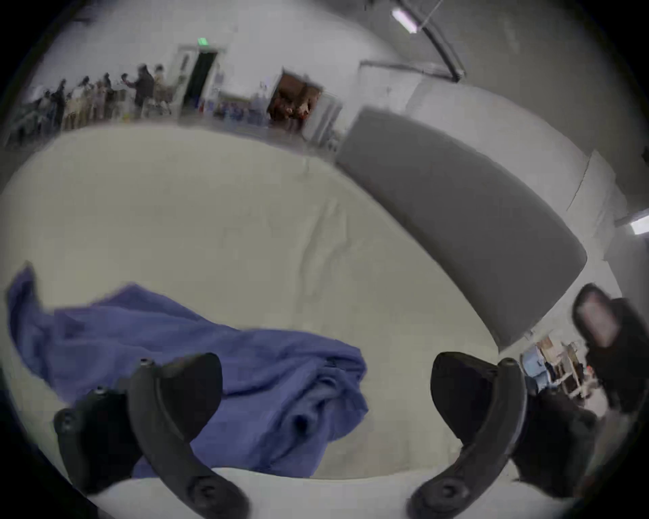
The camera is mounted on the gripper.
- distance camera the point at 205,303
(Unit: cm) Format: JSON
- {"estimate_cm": 21.3}
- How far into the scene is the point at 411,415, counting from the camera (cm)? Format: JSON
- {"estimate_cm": 21.0}
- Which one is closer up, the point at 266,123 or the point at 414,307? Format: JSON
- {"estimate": "point at 414,307"}
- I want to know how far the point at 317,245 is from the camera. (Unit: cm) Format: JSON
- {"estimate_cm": 42.5}
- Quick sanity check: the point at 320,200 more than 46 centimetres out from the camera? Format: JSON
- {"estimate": true}
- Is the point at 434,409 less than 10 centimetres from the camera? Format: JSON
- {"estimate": false}
